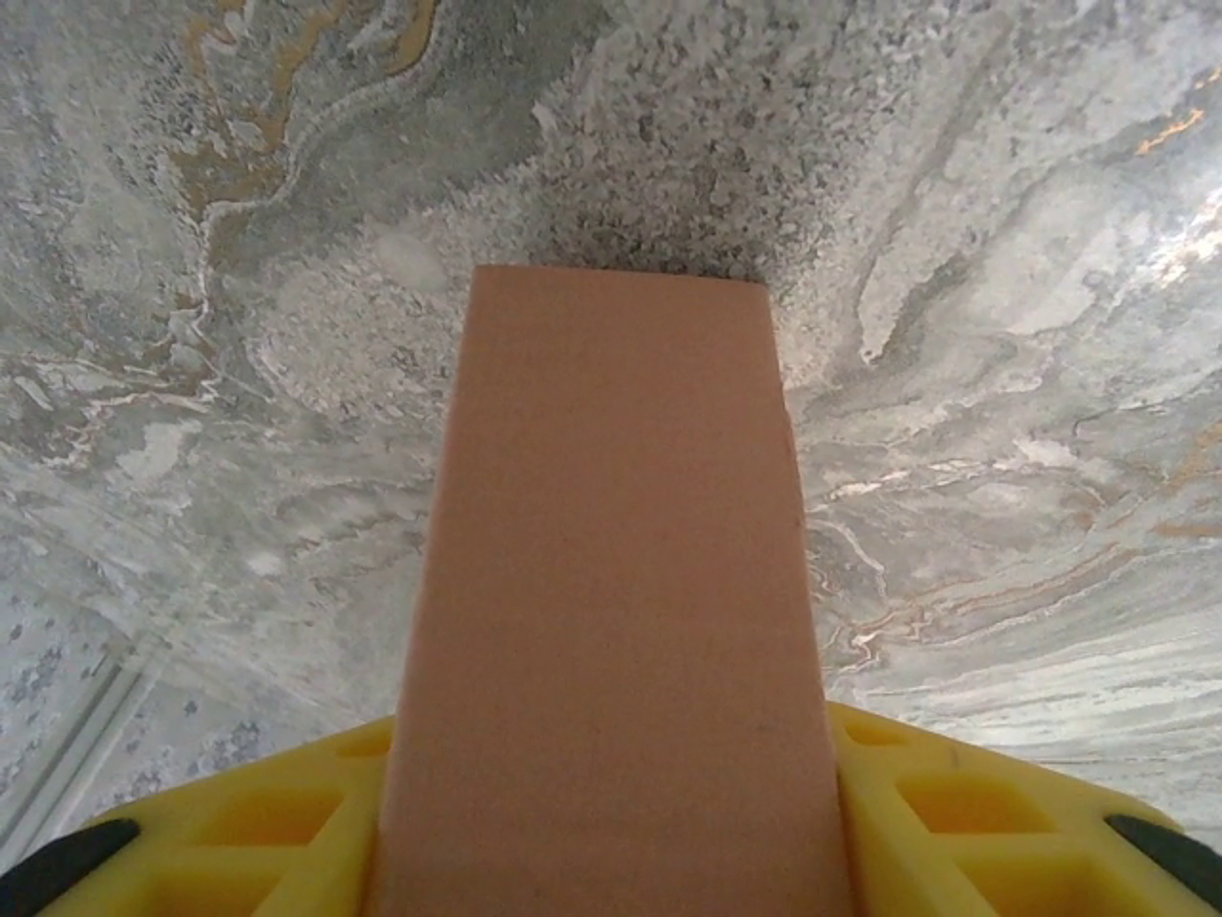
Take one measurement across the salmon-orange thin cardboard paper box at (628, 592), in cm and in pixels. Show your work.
True size ≈ 4.0 cm
Edge pixels: (421, 592), (806, 592)
Size in pixels = 806 - 421 = 385 px
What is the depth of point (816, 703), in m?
0.072
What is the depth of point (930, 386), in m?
0.112
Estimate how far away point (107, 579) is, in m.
0.386
